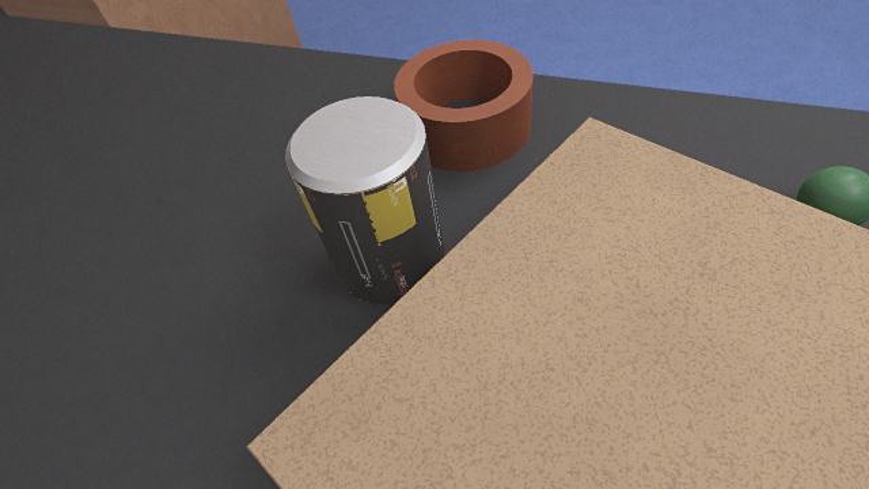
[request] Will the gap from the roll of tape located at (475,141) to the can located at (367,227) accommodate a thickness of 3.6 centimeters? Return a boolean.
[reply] True
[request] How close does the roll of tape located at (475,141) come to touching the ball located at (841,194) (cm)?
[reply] 18.4
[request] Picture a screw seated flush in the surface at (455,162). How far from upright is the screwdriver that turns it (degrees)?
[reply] 90
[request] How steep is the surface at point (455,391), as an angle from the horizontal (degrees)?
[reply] 0
